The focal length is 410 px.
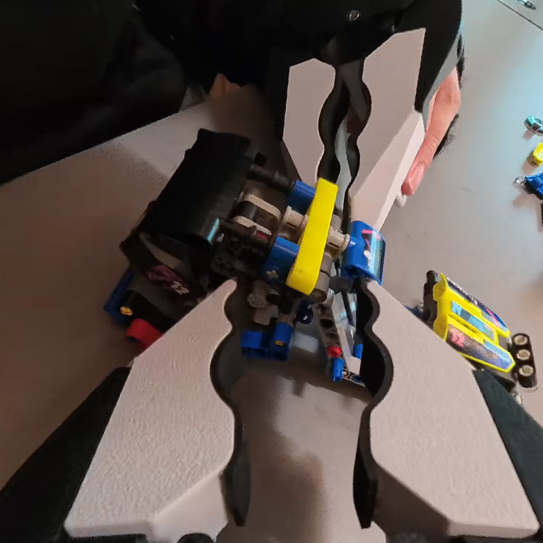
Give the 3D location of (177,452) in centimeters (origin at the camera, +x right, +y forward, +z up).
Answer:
(-1.6, 7.1, -3.3)

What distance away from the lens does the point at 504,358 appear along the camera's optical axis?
153 mm

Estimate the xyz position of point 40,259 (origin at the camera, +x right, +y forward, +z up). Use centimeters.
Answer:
(-9.7, 18.5, 0.3)

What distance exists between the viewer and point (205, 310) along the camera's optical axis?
11.3cm

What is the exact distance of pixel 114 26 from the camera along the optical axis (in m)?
0.231

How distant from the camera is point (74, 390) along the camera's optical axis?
15.5 centimetres

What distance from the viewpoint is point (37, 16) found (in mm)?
190

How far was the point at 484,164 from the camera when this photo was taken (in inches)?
13.39

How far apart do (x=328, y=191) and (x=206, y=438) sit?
10.4cm

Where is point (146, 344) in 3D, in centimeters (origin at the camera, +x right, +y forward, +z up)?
(-4.8, 16.3, -3.0)

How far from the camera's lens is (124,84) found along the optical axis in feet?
0.874

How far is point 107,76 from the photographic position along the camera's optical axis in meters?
0.255

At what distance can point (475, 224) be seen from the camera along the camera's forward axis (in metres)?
0.286
